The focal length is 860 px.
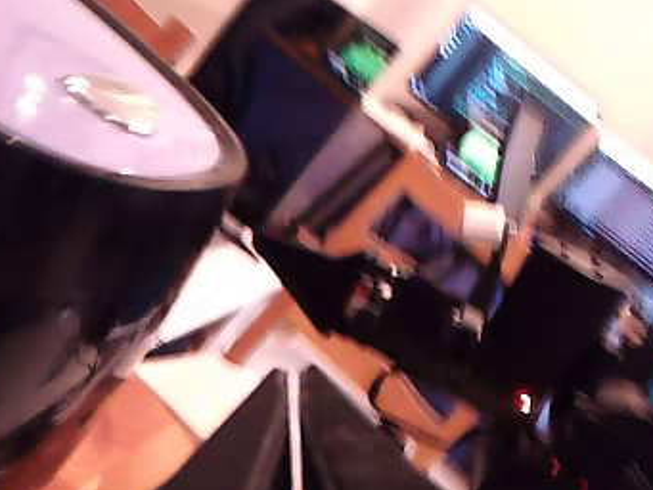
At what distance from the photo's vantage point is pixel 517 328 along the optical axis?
0.543m

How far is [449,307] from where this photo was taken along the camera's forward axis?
1.808ft

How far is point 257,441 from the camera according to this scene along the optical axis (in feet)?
0.350

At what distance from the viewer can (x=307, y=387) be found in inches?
4.92

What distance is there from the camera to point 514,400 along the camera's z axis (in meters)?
0.549

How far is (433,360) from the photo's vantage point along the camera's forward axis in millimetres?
554
